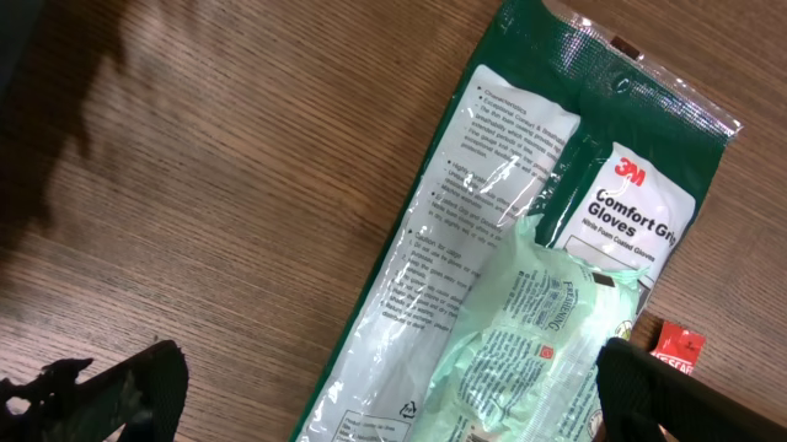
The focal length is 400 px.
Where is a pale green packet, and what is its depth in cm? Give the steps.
Position in the image: (547, 306)
Edges: (458, 318), (582, 387)
Apparent size = √((582 − 458)² + (387 − 318)²) = 142 px
True size ≈ 5.6 cm
Distance = focal length × true size / apparent size = 400 × 5.6 / 142 = 15.8 cm
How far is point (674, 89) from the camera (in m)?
0.192
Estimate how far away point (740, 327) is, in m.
0.212
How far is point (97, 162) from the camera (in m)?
0.163
